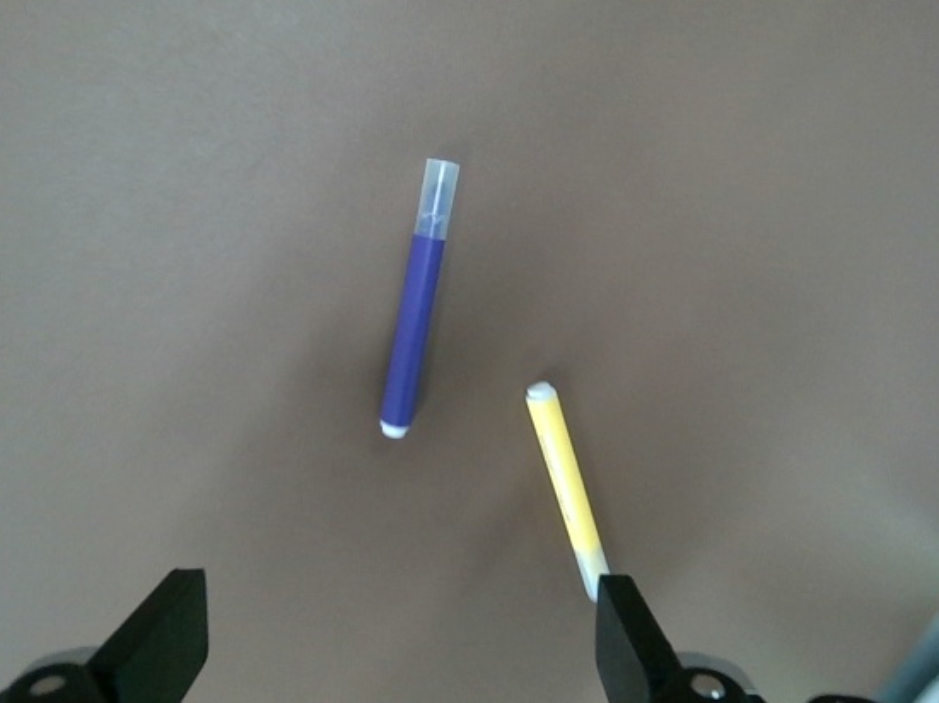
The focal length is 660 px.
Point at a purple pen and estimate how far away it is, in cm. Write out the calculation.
Pixel: (437, 186)
Opposite edges: (392, 438), (443, 161)
Size in the image = √((443 − 392)² + (438 − 161)²) = 282 px
Physical size ≈ 13.4 cm
Depth = focal length × physical size ÷ size in the image = 660 × 13.4 ÷ 282 = 31.4 cm
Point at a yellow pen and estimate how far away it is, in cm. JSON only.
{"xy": [545, 406], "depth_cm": 33.4}
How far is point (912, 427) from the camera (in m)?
0.402
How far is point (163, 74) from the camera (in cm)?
27.6
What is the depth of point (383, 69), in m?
0.294
